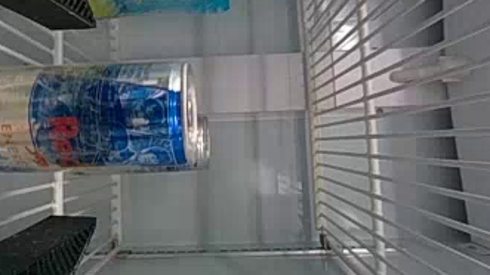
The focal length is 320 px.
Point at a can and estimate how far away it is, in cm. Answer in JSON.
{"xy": [56, 119], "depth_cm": 13.8}
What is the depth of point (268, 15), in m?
0.486
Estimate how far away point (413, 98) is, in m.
0.448
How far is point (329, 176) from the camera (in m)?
0.452
